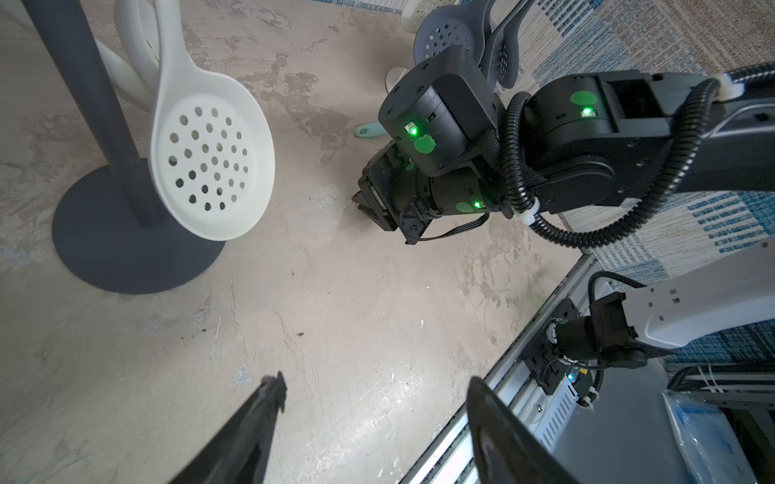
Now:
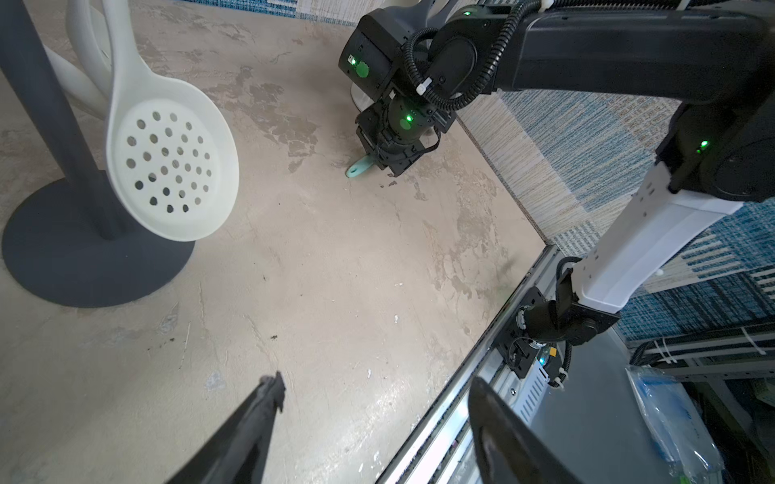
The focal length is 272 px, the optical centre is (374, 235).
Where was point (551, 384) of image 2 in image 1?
[580, 403]
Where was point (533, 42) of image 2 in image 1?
moved
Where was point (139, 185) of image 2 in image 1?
[180, 183]
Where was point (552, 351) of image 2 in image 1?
[583, 369]
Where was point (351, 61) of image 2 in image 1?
moved
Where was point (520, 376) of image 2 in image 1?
[547, 393]
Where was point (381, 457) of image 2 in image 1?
[401, 464]
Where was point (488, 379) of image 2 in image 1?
[512, 391]
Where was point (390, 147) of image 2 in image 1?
hidden
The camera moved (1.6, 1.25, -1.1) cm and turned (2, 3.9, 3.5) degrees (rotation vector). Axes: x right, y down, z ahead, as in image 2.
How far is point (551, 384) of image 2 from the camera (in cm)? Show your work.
In image 1: (580, 403)
Lens distortion: small, but non-square pixels can throw off triangulation
Depth ≈ 47.2 cm
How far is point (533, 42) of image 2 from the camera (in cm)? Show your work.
In image 1: it moved, so can't triangulate
Depth ≈ 23.2 cm
